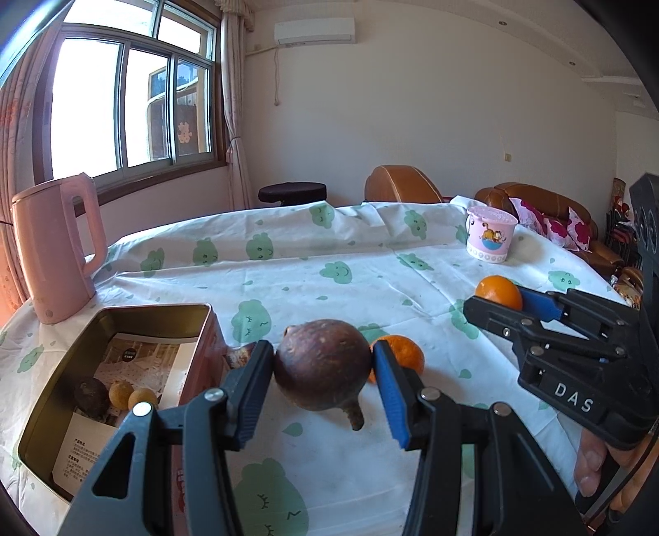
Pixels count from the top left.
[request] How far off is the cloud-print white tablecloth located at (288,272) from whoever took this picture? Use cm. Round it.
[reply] Estimated at 35 centimeters.
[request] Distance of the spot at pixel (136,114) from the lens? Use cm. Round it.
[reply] Roughly 97 centimeters.
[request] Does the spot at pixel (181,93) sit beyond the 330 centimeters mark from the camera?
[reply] No.
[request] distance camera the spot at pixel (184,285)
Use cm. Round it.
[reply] I'd say 31 centimeters.
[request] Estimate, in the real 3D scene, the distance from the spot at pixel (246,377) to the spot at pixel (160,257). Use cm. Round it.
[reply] Approximately 37 centimeters.
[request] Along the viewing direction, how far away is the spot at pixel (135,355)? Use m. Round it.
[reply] 0.20 meters, roughly.
